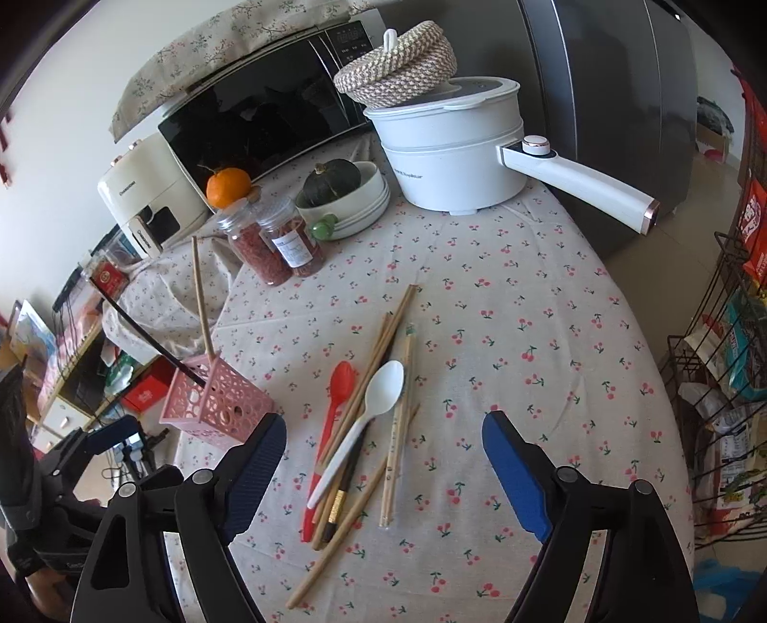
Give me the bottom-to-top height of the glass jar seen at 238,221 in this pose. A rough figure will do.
15 centimetres
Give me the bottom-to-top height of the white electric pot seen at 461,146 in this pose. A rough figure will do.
18 centimetres
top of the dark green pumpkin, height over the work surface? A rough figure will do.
11 centimetres
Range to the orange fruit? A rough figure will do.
39 centimetres
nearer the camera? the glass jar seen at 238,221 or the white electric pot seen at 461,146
the white electric pot
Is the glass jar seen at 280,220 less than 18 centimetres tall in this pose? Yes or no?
yes
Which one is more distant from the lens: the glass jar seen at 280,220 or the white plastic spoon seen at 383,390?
the glass jar
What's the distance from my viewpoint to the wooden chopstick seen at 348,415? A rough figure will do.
28 centimetres
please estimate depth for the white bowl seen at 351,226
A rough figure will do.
43 centimetres
